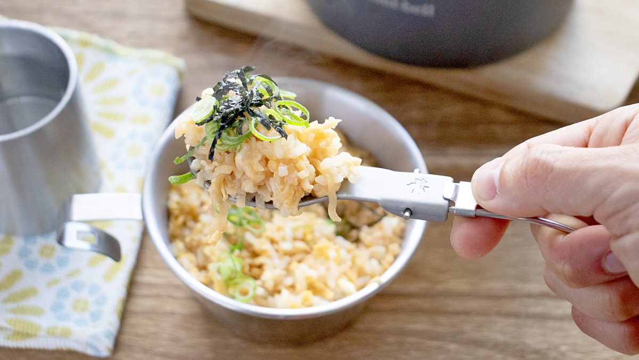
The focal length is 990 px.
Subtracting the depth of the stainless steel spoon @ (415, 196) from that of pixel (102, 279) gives 8.6 cm.
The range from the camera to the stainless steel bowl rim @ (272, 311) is 39.3 cm.
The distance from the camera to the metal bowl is 39.9 cm.
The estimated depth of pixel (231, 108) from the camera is 36.9 cm.
